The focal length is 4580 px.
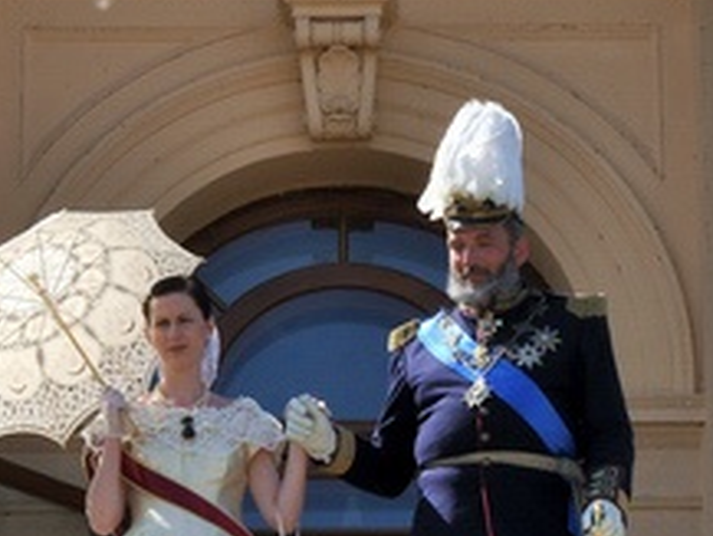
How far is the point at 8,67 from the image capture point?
58.2 feet

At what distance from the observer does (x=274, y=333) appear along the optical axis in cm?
1801

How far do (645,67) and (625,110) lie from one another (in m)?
0.20

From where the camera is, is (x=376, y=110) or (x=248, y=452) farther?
(x=376, y=110)

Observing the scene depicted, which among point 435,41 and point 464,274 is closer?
point 464,274

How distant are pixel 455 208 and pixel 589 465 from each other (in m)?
0.75

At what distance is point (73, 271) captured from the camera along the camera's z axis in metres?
13.1

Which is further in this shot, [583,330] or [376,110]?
[376,110]

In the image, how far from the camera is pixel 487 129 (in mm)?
11816

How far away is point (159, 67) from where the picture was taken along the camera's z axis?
58.4ft

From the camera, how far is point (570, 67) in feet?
58.3

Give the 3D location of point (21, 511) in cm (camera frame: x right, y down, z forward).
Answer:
(-124, 90, 1701)

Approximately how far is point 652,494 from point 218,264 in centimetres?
211

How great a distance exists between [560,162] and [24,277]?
488cm

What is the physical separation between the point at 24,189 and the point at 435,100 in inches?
64.0

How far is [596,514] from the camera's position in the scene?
446 inches

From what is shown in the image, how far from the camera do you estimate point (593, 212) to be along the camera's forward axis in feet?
57.7

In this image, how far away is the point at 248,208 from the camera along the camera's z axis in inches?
714

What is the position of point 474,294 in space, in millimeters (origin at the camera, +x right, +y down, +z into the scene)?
(306, 68, 11845)

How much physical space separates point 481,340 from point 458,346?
0.07 meters

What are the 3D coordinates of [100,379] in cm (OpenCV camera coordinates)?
(-71, 31, 1271)
